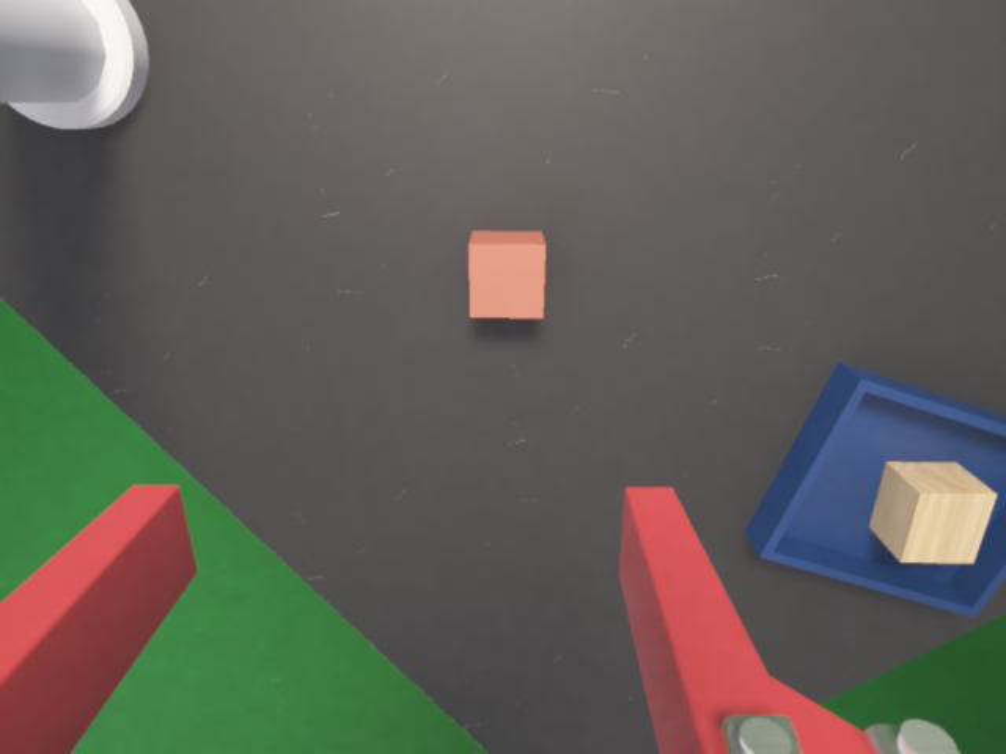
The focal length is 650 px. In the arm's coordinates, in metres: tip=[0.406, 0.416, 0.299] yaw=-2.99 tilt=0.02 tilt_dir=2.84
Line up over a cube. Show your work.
Cube: at (506, 274)
Going straight down, the gripper lands at: (477, 226)
Error right in the image: about 0.018 m
Error up in the image: about -0.021 m
Image right, in the arm's axes = (cos(yaw), sin(yaw)) = (cos(-2.99), sin(-2.99)) = (-0.989, -0.151)
Image up, in the arm's axes = (-sin(yaw), cos(yaw)) = (0.151, -0.989)
Move = error right * image right + error up * image up = 0.018 * (-0.989, -0.151) + (-0.021) * (0.151, -0.989) = (-0.021, 0.018) m
Target = tip + move = (0.406, 0.416) + (-0.021, 0.018) = (0.385, 0.434) m
Distance to move = sqrt((-0.021)^2 + 0.018^2) = 0.028 m
Lined up before moving (within 0.02 m)? 0.028 >= 0.02, so no
